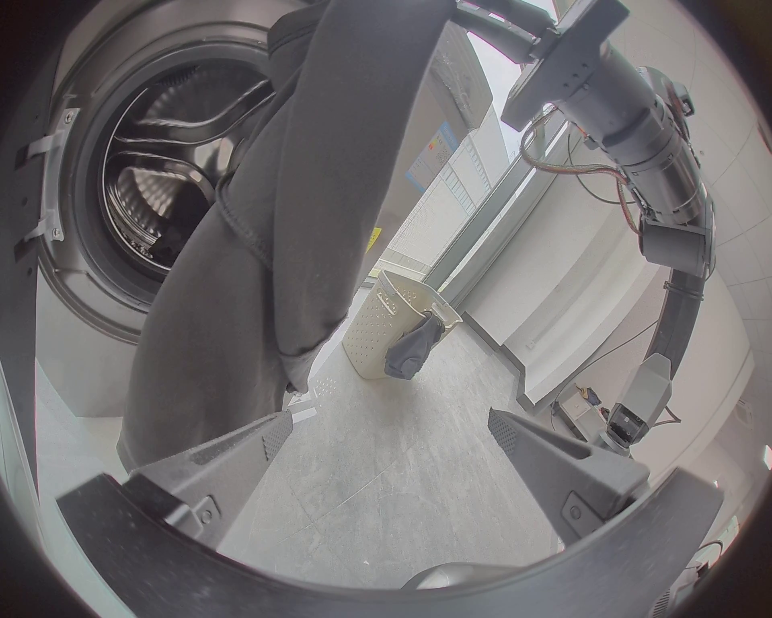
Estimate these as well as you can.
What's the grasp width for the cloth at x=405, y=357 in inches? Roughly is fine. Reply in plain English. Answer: Measured across, the cloth at x=405, y=357 comes to 4 inches.
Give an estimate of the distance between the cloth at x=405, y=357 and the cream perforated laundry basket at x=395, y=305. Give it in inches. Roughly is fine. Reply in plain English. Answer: The cloth at x=405, y=357 and the cream perforated laundry basket at x=395, y=305 are 6 inches apart.
